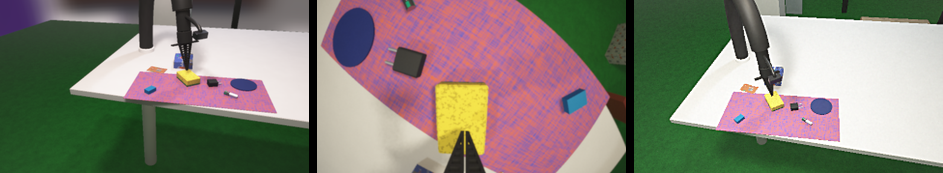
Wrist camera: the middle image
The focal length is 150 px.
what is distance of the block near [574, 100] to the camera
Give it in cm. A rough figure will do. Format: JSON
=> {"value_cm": 19}
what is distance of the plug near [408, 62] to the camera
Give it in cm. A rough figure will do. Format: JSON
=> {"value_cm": 18}
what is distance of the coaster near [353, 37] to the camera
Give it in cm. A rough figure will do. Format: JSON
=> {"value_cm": 18}
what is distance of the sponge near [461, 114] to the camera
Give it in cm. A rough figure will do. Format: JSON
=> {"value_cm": 18}
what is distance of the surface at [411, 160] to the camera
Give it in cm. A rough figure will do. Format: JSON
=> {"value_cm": 23}
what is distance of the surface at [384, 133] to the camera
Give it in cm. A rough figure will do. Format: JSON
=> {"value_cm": 22}
